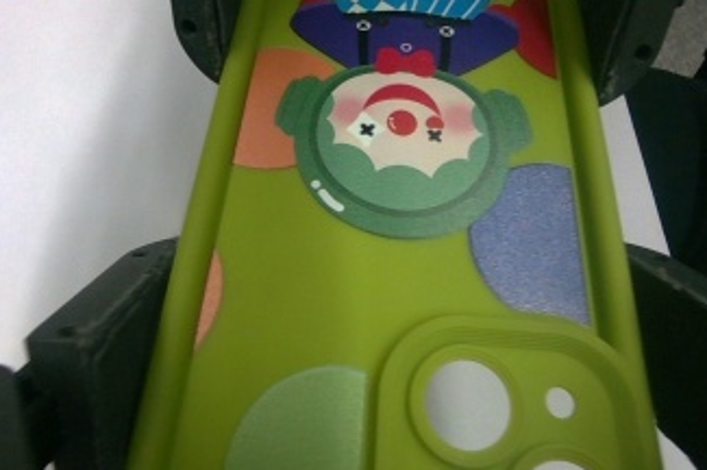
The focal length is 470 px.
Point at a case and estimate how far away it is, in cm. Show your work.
Pixel: (366, 286)
Endpoints: (183, 230), (621, 230)
Apparent size = 621 − 183 = 438 px
Real size ≈ 6.8 cm
Distance from the camera = focal length × real size ÷ apparent size = 470 × 6.8 ÷ 438 = 7.3 cm
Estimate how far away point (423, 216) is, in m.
0.076
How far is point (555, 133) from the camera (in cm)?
8.3
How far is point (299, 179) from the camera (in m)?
0.080
